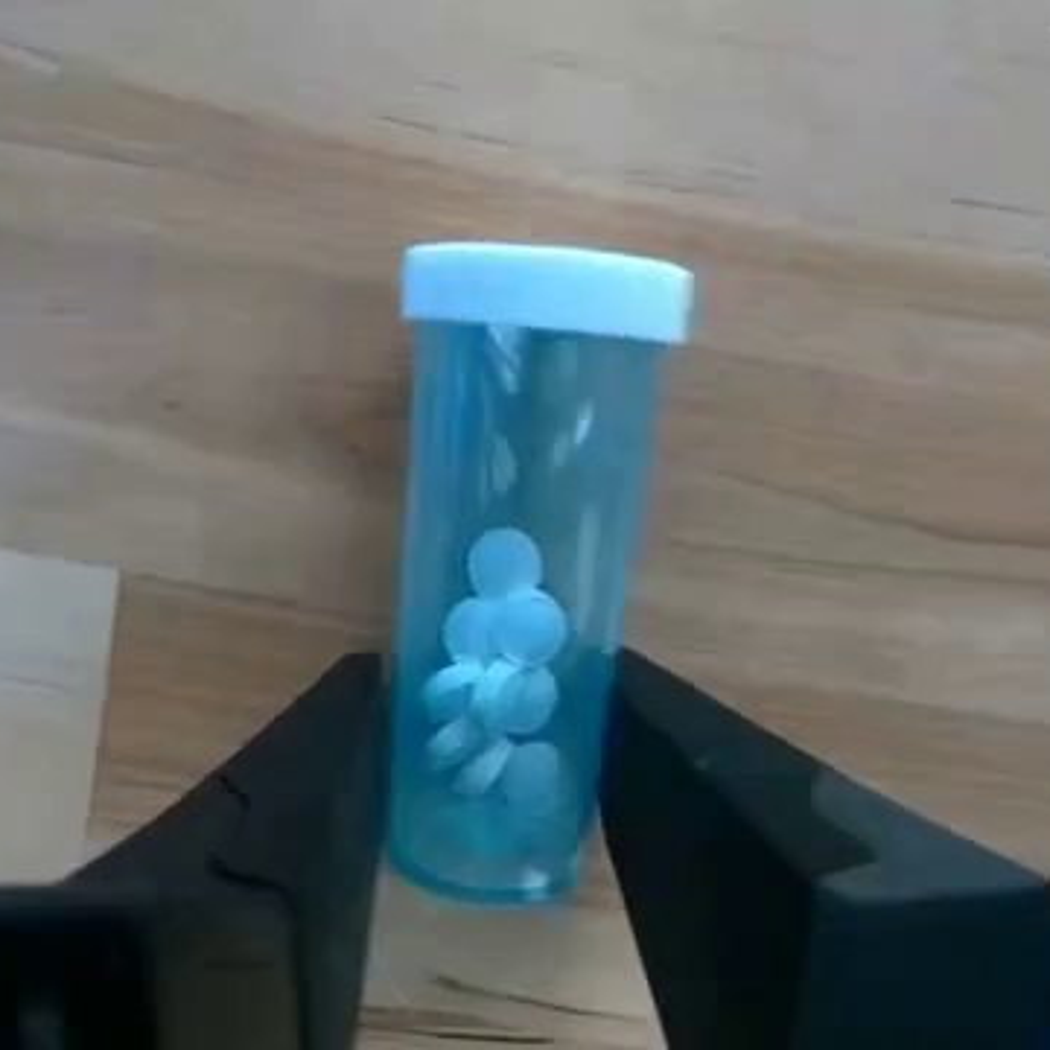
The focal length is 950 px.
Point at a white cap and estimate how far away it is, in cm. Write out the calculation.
Position in the image: (479, 281)
Endpoints: (402, 275), (693, 302)
Span in the image = √((693 - 402)² + (302 - 275)²) = 292 px
Physical span ≈ 2.7 cm
Distance = focal length · physical span / span in the image = 950 · 2.7 / 292 = 8.8 cm
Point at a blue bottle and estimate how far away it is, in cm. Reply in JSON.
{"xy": [549, 322], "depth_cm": 8.2}
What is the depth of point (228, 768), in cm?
7.5
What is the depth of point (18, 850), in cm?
11.3
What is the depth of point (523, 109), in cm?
9.9
